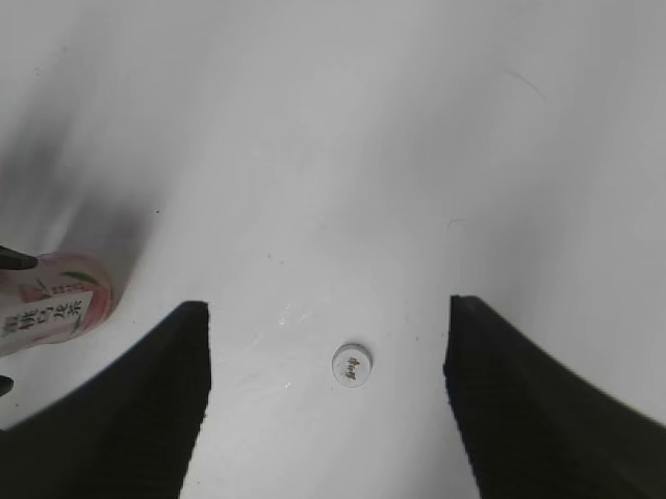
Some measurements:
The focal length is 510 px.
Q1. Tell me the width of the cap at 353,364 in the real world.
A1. 3.0 centimetres.

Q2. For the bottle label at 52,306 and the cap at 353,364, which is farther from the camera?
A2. The cap.

